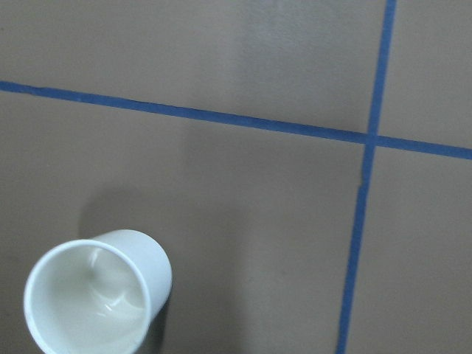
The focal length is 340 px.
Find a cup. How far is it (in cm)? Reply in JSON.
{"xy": [96, 291], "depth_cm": 32.8}
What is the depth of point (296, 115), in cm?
32.6
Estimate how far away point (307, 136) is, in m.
0.33
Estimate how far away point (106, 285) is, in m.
0.33
